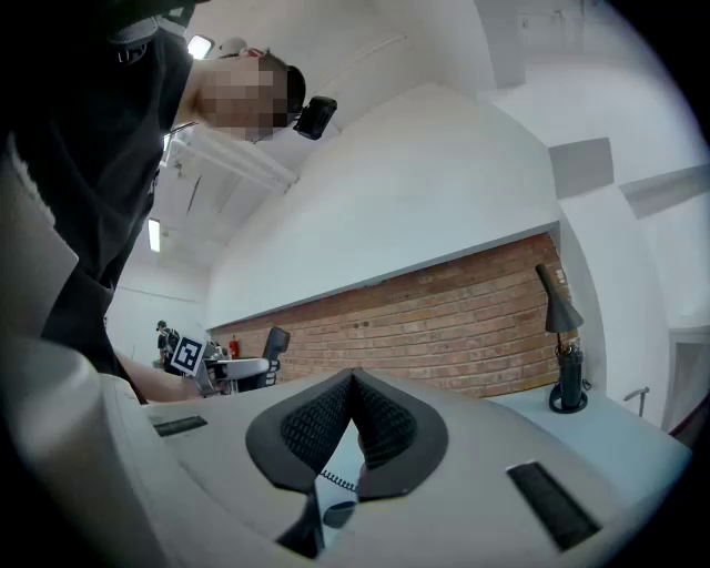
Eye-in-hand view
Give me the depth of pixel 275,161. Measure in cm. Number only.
150.3
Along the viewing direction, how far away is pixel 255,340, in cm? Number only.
174.2
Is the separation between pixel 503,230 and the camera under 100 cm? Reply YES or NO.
YES.
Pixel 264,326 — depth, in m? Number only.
1.662
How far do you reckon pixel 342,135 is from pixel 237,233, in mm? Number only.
2250
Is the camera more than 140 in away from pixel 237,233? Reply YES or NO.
NO.
